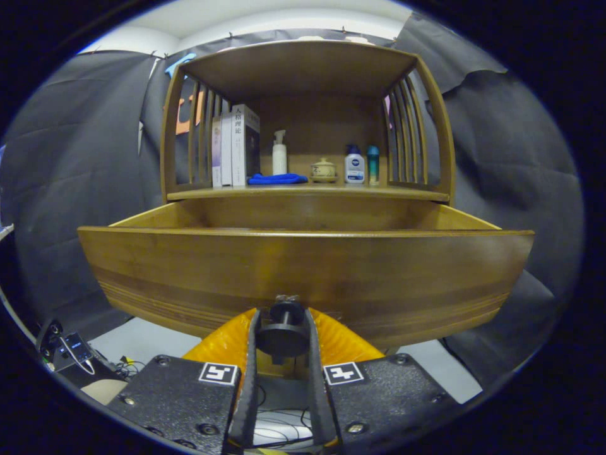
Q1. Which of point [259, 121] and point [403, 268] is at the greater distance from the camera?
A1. point [259, 121]

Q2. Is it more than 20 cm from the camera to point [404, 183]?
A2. yes

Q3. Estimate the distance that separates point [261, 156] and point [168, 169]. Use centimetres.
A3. 34.9

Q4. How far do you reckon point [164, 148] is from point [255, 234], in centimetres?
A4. 35.5

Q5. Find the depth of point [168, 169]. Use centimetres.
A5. 32.7

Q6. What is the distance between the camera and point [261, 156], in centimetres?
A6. 62.0

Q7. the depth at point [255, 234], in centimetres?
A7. 13.0

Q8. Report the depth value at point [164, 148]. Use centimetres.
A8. 30.7

